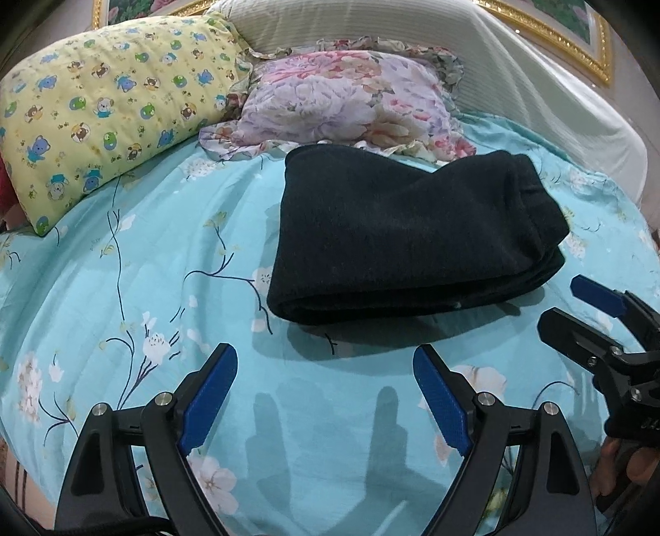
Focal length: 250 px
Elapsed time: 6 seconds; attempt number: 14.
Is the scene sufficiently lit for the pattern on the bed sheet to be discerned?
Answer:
Yes, the lighting is adequate and the pattern is clearly visible.
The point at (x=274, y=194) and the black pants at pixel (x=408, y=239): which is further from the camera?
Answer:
the point at (x=274, y=194)
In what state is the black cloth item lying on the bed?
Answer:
It is neatly folded.
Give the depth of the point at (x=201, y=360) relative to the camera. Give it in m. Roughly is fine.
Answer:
~0.14 metres
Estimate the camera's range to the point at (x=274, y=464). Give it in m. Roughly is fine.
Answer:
~0.10 metres
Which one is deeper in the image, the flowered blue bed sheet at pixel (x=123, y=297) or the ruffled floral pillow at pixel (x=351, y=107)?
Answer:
the ruffled floral pillow
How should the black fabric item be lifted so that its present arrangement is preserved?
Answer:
Support it from underneath.
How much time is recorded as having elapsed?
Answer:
The recorded elapsed time is 6 seconds.
